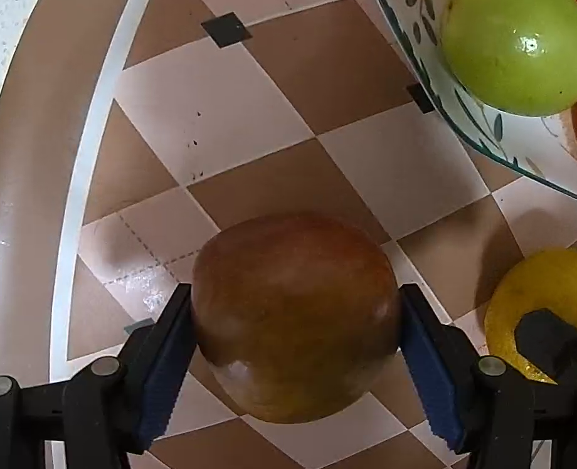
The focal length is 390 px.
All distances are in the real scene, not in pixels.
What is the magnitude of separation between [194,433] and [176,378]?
0.299ft

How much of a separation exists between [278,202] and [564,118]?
139mm

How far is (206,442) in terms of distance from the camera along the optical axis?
0.525ft

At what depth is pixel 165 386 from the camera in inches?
3.18

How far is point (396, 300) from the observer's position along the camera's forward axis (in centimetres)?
10.0

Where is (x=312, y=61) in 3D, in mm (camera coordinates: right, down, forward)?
(9, -65, 135)

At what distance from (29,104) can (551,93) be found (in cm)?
19.6

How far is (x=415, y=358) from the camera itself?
3.72 inches

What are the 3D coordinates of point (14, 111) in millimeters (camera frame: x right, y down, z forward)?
(-113, -47, 122)

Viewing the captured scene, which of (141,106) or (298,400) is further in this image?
(141,106)

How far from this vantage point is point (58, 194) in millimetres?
132

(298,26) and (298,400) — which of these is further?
(298,26)

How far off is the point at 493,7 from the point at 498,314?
0.395ft

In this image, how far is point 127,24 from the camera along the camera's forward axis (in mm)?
123

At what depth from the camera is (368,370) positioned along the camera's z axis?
95mm

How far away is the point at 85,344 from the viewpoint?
0.144m

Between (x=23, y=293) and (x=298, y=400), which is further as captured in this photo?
(x=23, y=293)

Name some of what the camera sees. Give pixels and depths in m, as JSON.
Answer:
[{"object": "dark reddish-brown round fruit", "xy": [293, 315], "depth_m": 0.084}]
